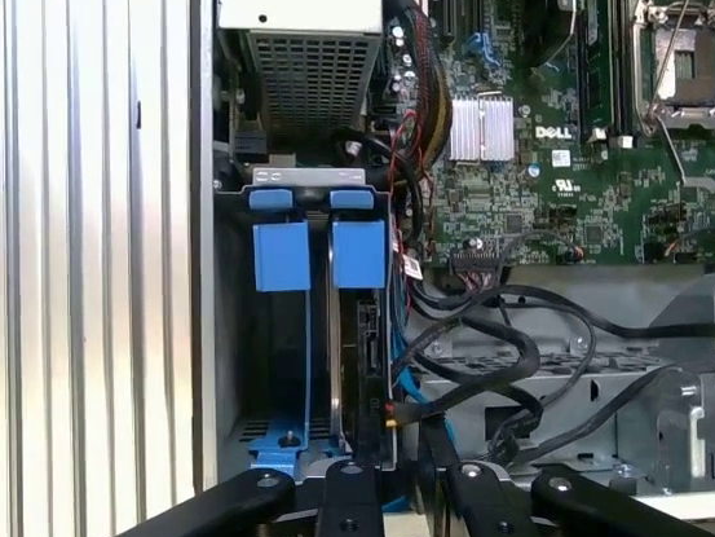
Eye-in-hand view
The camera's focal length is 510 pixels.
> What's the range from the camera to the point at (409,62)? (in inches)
Around 13.6 inches
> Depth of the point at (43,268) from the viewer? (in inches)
Around 13.1 inches
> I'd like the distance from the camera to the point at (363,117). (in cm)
Around 33.9 centimeters
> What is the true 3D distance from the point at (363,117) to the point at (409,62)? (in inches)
Around 1.9 inches
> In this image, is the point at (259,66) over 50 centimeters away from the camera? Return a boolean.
False
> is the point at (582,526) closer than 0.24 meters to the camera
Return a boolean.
True
